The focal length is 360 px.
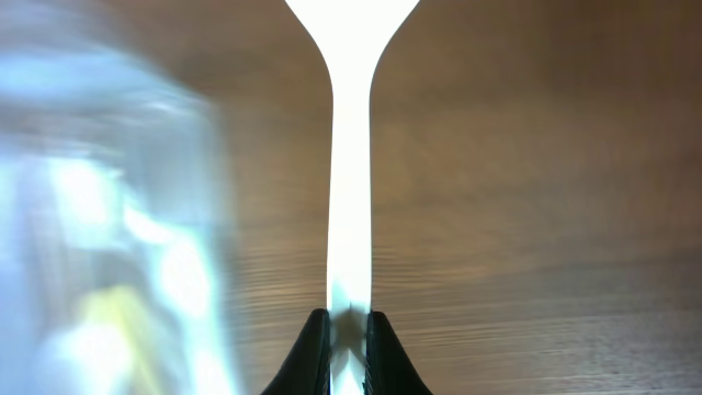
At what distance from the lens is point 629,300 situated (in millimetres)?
204

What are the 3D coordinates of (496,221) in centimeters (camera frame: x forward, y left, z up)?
(21.2, -8.8, -1.5)

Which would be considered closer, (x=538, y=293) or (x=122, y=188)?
(x=538, y=293)

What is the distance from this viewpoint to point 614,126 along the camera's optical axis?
204mm

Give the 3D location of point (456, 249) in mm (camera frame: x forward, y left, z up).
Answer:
(214, -66, -32)

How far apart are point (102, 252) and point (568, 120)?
1.008 ft

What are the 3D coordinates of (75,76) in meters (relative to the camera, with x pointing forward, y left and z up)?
(0.238, 0.184, 0.081)

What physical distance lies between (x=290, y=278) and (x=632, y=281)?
20.2 cm

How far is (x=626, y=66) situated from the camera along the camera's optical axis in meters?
0.20

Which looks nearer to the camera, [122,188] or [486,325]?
[486,325]

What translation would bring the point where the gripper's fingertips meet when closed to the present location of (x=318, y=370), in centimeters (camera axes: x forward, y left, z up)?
(-3.0, 0.5, 0.3)

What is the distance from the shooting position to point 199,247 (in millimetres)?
231

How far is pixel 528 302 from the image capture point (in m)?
0.21

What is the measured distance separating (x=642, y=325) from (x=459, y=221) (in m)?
0.12

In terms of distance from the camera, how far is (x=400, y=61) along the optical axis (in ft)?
0.71

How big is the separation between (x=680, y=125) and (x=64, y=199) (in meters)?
0.39

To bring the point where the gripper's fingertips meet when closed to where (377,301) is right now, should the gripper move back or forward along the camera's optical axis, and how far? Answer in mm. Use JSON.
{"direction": "forward", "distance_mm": 124}

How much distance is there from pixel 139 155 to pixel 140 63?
0.06 metres

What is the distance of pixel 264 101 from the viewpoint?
225 mm

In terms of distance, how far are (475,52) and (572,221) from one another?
0.376 ft

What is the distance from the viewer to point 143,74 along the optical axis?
0.763ft

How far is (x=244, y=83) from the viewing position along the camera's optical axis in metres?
0.23

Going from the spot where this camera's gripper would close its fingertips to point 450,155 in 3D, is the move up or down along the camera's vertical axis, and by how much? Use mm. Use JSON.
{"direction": "up", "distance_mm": 59}

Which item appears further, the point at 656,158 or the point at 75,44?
the point at 75,44

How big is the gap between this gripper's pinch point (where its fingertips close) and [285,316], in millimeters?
143
